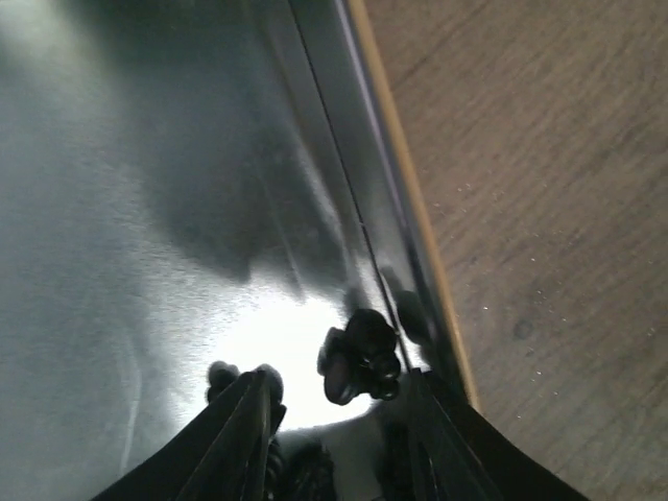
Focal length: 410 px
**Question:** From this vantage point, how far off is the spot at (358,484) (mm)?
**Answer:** 146 mm

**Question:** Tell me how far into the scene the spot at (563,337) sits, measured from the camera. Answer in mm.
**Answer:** 154 mm

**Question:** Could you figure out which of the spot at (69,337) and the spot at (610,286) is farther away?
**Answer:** the spot at (610,286)

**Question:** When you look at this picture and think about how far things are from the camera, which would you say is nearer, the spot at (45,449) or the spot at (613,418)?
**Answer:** the spot at (45,449)

